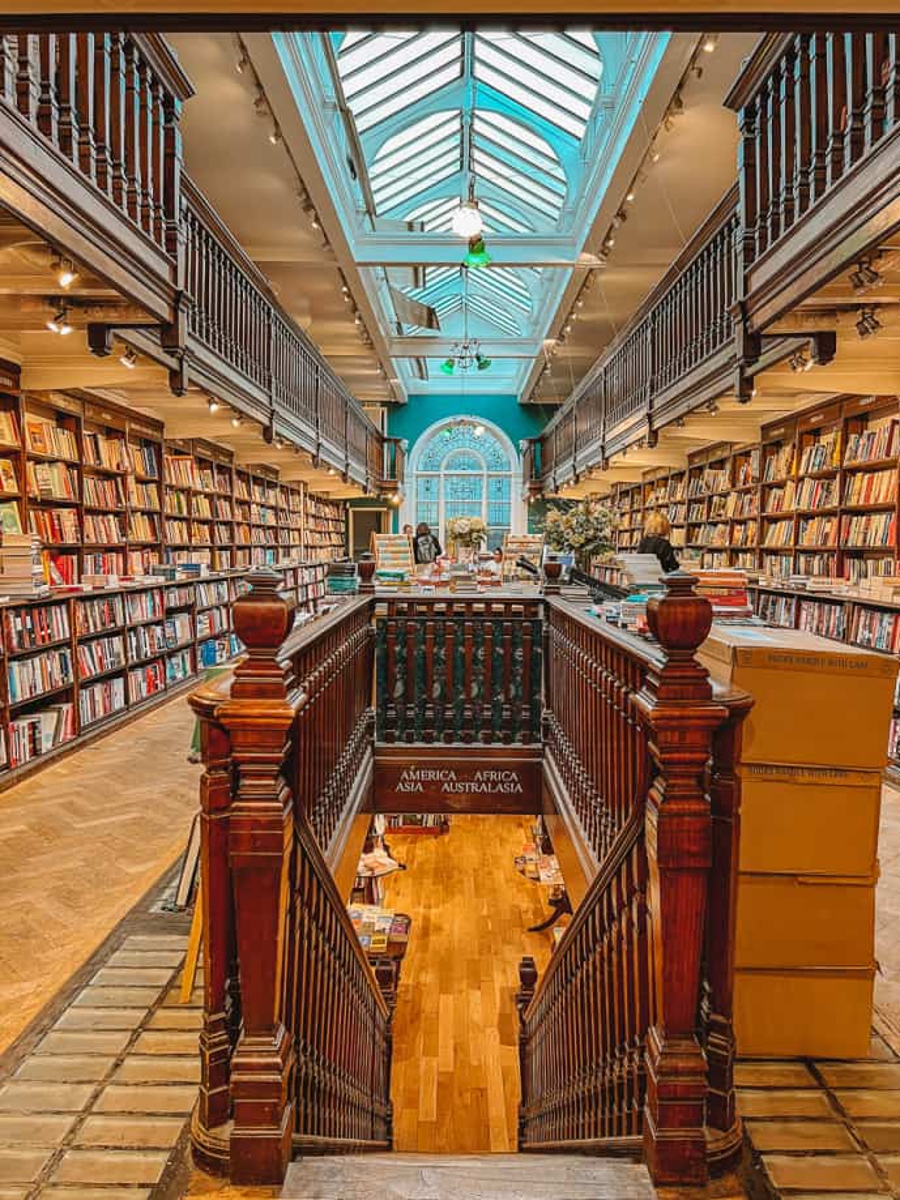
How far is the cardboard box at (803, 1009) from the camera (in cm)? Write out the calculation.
Opposite edges: (733, 1015), (873, 1015)
Real span ≈ 38.3 cm
Span in the image = 873 - 733 = 140 px
Focal length ≈ 750 px
Depth = focal length × real span / span in the image = 750 × 38.3 / 140 = 205.2 cm
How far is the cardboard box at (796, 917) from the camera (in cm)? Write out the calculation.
Opposite edges: (735, 922), (875, 922)
Real span ≈ 39.0 cm
Span in the image = 875 - 735 = 140 px
Depth = focal length × real span / span in the image = 750 × 39.0 / 140 = 208.9 cm
